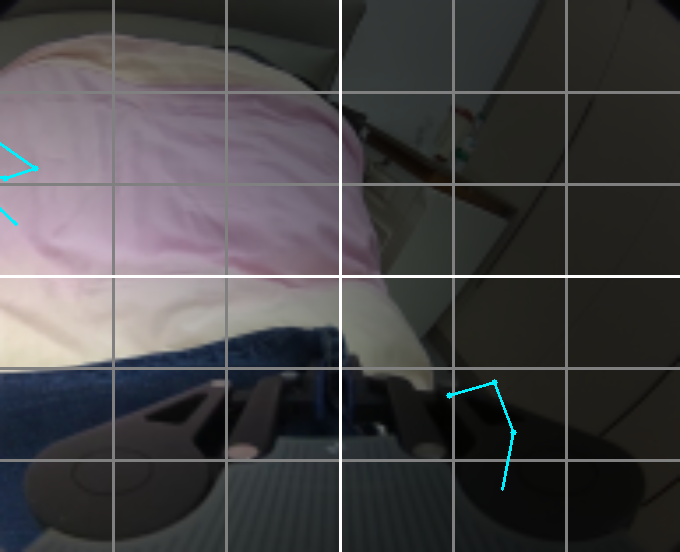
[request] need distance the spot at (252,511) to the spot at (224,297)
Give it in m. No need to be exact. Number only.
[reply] 0.24
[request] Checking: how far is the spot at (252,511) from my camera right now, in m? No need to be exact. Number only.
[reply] 0.04
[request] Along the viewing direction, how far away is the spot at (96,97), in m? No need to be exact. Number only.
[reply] 0.27
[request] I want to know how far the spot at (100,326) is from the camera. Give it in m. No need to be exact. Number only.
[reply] 0.19
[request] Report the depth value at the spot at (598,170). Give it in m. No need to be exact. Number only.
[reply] 0.83
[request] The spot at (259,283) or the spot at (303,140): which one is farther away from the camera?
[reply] spot at (303,140)
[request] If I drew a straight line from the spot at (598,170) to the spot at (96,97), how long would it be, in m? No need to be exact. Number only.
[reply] 1.43
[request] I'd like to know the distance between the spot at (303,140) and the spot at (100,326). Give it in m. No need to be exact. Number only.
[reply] 0.34
